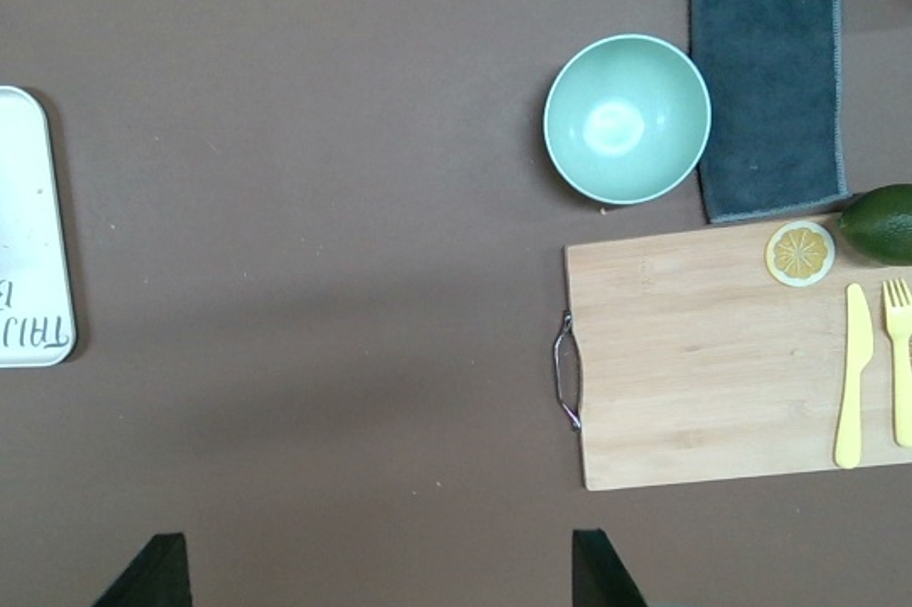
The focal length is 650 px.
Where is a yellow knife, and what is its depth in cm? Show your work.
Position in the image: (862, 336)
Opposite edges: (848, 468), (862, 288)
Span in the image = √((862 - 848)² + (468 - 288)²) = 181 px
Actual span ≈ 16.7 cm
Distance = focal length × actual span / span in the image = 650 × 16.7 / 181 = 60.0 cm
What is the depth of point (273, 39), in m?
0.577
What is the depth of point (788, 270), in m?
0.573
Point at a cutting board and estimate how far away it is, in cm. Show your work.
Position in the image: (712, 376)
Opposite edges: (752, 224), (773, 474)
Span in the image = √((773 - 752)² + (474 - 224)²) = 251 px
Actual span ≈ 23.6 cm
Distance = focal length × actual span / span in the image = 650 × 23.6 / 251 = 61.1 cm
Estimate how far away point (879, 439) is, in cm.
59.5
